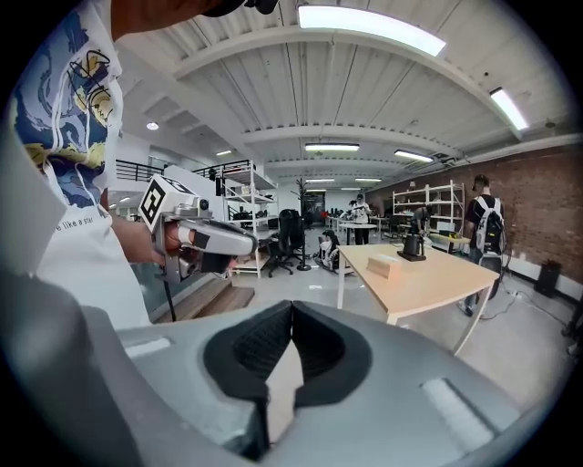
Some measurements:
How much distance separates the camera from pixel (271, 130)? approximately 8 feet
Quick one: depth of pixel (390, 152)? approximately 11 feet
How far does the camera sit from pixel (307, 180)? approximately 18 feet
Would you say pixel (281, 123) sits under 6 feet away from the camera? no
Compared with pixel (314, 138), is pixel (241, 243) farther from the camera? no
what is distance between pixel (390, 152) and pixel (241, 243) approximately 16 feet
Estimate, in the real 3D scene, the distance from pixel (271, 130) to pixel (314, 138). approximately 4 feet
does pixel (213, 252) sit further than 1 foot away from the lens no
